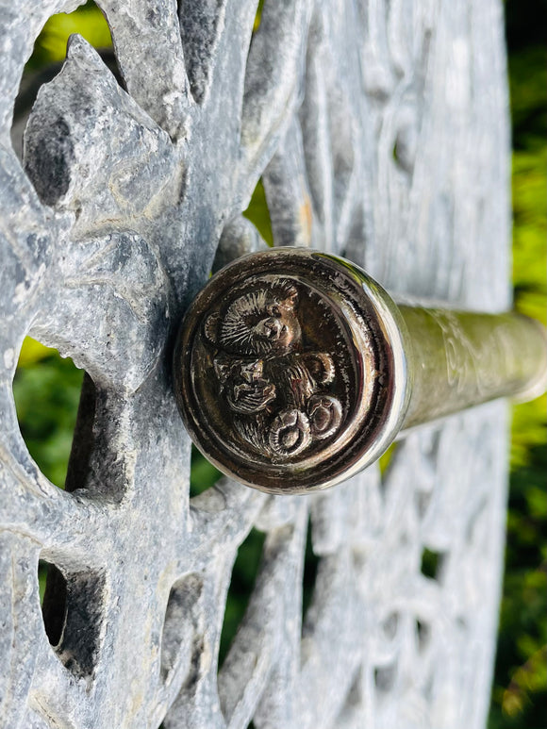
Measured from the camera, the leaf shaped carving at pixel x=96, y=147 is 0.192 metres away.
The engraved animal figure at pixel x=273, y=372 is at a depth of 0.207 metres.
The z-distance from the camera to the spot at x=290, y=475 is 0.210 metres.
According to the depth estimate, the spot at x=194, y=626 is 0.238 metres from the camera.
